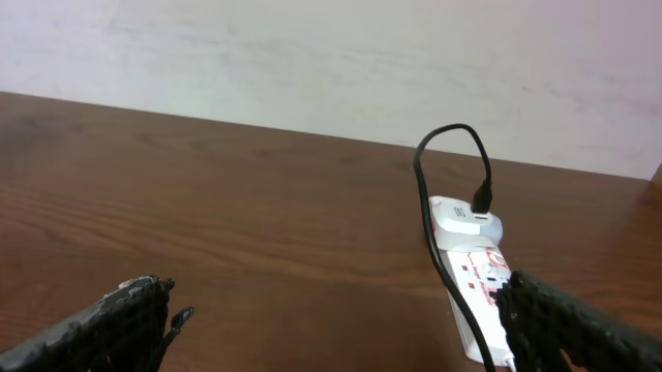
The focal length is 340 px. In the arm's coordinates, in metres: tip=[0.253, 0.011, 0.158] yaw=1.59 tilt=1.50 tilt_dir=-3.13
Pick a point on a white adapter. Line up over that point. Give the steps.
White adapter: pixel (468, 231)
Spot straight below the gripper: below the picture
Gap right in the picture: about 0.148 m
Gap up in the picture: about 0.204 m
Picture right, in the arm's axes = (cos(yaw), sin(yaw)) = (cos(1.59), sin(1.59)) = (-0.019, 1.000)
Picture up, in the arm's axes = (-sin(yaw), cos(yaw)) = (-1.000, -0.019)
Move = gap right * picture right + gap up * picture up = 0.148 * (-0.019, 1.000) + 0.204 * (-1.000, -0.019) = (-0.207, 0.144) m
Goal = tip + move = (0.253, 0.011) + (-0.207, 0.144) = (0.046, 0.155) m
Distance to move = sqrt((-0.207)^2 + 0.144^2) = 0.252 m
Lined up before moving (within 0.02 m)? 0.252 >= 0.02, so no
